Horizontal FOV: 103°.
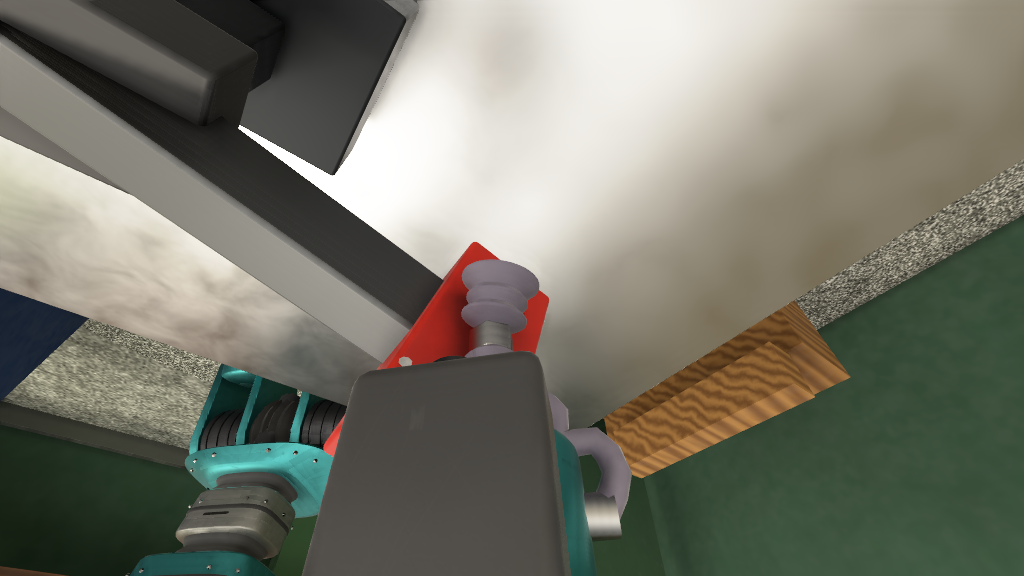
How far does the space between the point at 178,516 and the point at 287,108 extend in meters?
2.896

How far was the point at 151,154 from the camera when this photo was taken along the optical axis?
0.383 feet

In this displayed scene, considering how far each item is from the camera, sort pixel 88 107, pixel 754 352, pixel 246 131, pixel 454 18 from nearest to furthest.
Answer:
pixel 88 107
pixel 454 18
pixel 246 131
pixel 754 352

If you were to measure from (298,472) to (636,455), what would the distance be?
3.494ft

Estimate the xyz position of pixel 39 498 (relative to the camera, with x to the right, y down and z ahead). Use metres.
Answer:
(-2.233, 0.995, 1.959)

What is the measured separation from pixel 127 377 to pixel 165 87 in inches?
98.38

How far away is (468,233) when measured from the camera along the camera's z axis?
1.140 ft

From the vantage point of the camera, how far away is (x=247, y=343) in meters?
0.444

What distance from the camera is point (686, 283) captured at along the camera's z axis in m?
0.382

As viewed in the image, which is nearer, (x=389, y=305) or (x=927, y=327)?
(x=389, y=305)

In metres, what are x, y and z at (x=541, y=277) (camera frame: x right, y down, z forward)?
(0.027, -0.010, 0.379)

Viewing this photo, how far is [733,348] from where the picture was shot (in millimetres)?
1312

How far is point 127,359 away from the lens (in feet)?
5.991

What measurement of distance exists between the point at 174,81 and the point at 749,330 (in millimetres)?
1456

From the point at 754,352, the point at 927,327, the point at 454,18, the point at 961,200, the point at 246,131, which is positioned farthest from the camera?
the point at 927,327

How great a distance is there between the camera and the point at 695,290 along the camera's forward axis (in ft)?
1.274

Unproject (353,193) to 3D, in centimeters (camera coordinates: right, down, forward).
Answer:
(-12.4, -7.4, 32.3)

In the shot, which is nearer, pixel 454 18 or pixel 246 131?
pixel 454 18

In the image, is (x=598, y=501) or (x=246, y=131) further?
(x=246, y=131)

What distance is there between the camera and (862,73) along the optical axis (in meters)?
0.264

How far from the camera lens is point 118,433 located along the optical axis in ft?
7.335

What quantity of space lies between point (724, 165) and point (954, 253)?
5.698 ft

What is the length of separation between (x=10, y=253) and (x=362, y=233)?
0.449m
